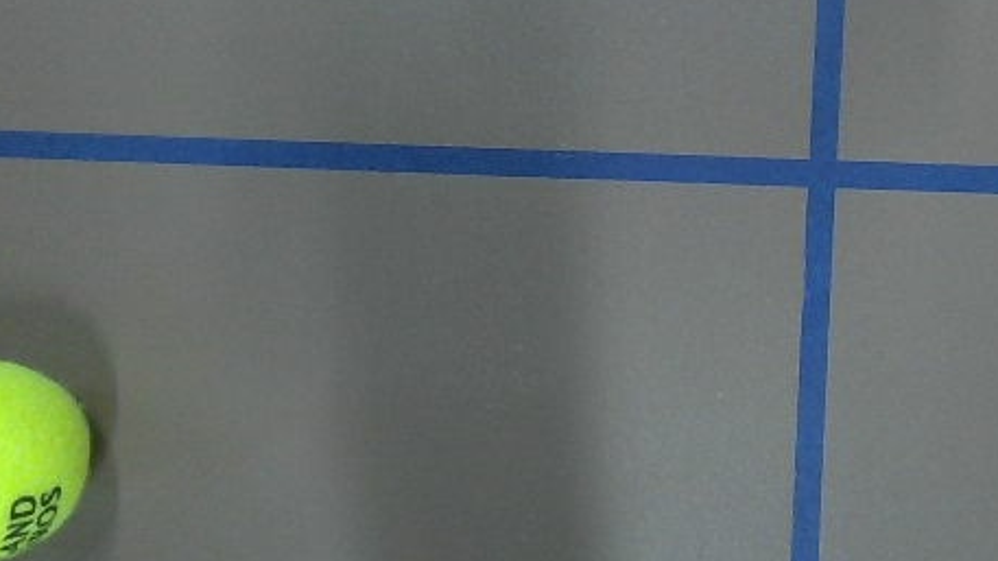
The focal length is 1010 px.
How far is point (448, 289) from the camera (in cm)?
36.9
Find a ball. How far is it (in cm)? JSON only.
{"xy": [16, 426], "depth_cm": 32.6}
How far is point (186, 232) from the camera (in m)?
0.371
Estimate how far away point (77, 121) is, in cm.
37.2
